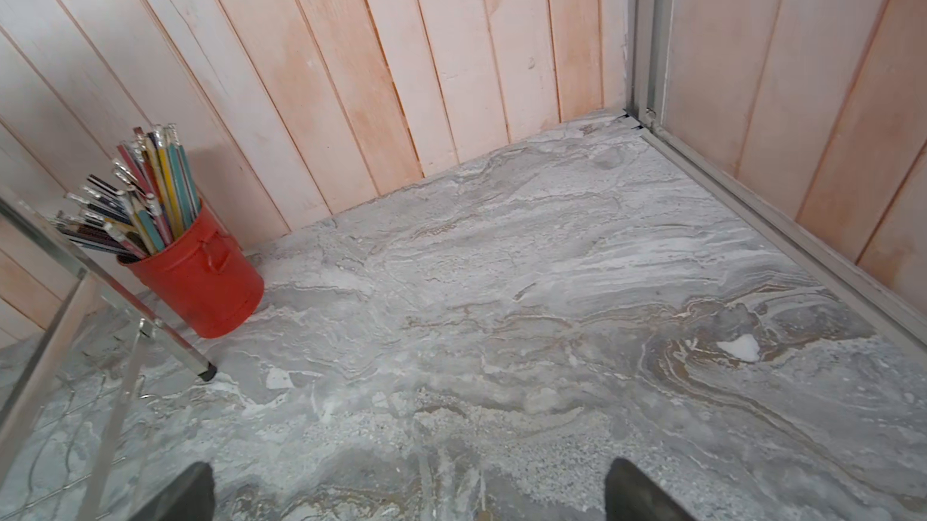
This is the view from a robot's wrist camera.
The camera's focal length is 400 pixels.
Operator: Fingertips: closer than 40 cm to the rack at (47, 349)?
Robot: Yep.
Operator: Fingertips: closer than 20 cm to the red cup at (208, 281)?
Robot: Nope.
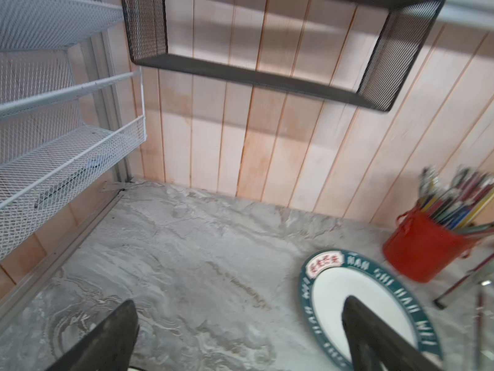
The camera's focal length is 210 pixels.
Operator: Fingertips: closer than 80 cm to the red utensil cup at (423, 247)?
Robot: Yep.
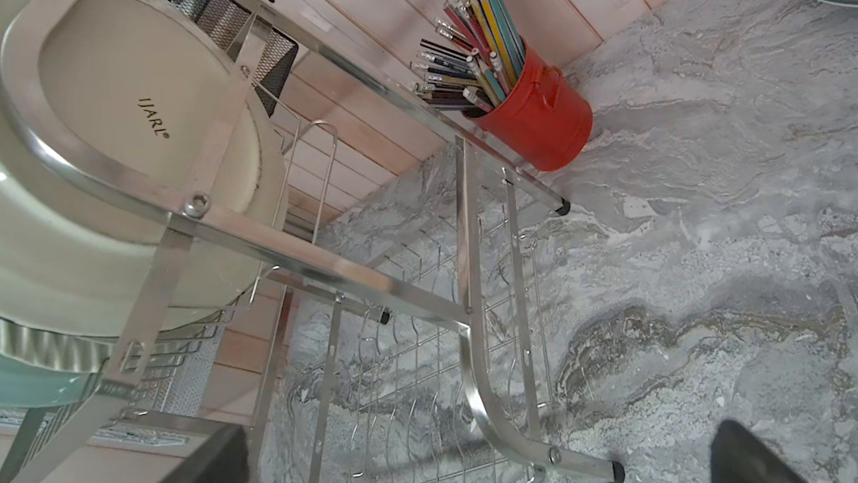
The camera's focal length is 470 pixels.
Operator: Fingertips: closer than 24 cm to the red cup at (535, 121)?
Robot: Nope.
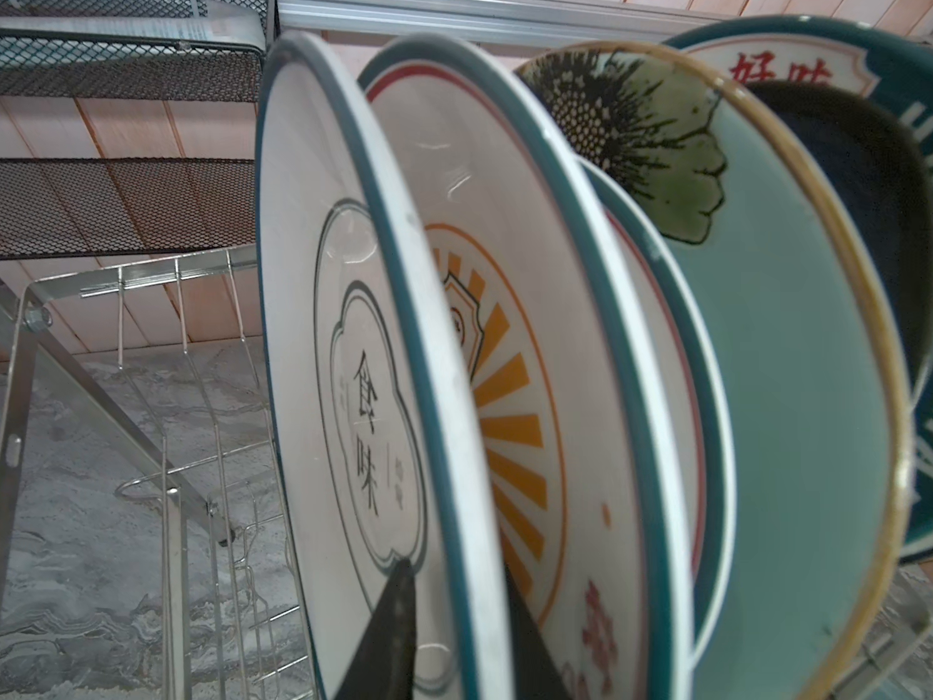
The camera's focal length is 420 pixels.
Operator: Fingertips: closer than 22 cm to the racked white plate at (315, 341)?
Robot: Yep.
